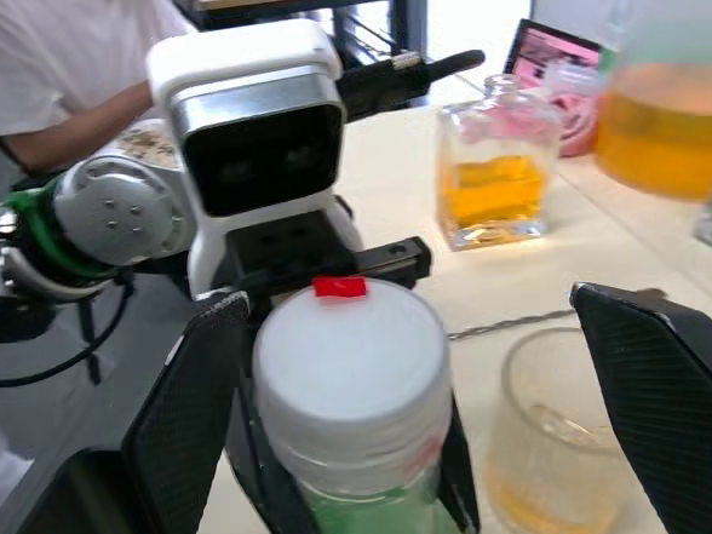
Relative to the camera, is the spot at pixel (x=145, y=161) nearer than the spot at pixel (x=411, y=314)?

Nope

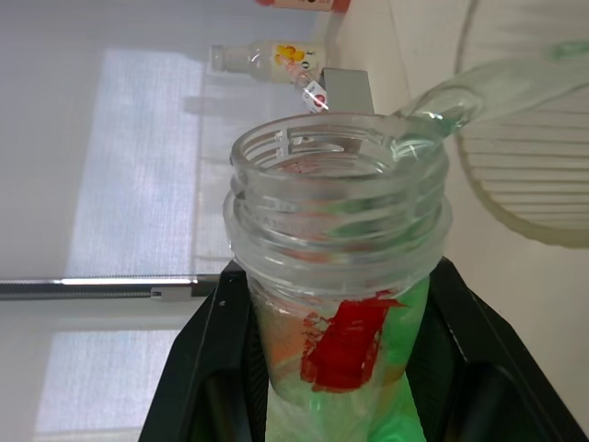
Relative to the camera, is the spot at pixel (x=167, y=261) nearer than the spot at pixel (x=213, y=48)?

Nope

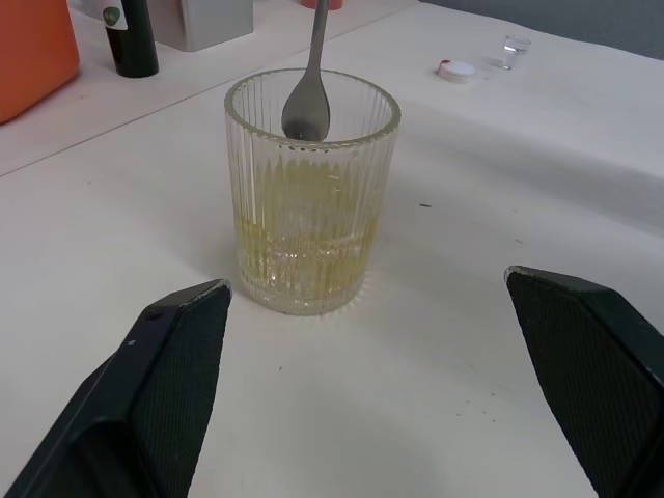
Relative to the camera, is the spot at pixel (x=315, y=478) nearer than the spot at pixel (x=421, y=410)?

Yep

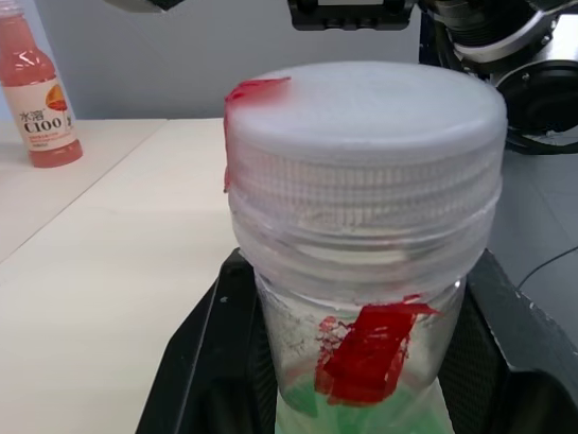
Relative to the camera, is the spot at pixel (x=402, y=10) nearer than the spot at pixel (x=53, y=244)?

Yep

